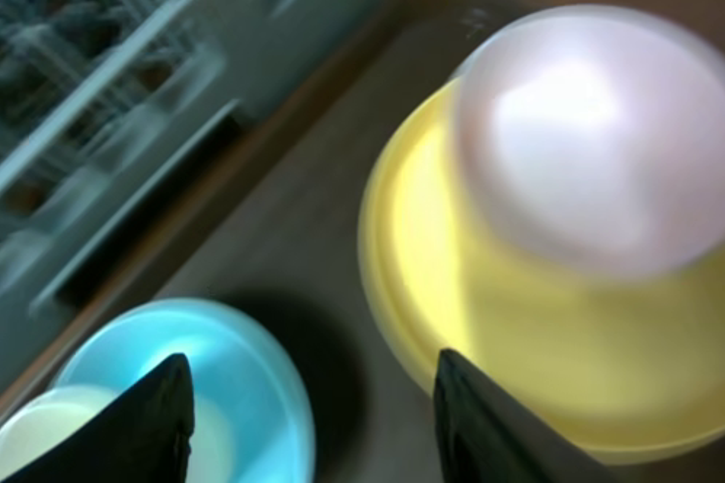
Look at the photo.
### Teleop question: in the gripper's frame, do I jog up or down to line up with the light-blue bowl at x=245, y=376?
down

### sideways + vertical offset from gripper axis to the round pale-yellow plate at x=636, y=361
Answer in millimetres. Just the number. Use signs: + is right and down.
[147, 73]

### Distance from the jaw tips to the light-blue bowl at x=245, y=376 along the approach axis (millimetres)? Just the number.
103

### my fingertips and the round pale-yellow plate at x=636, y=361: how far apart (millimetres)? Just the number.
189

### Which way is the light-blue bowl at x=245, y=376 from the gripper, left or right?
left

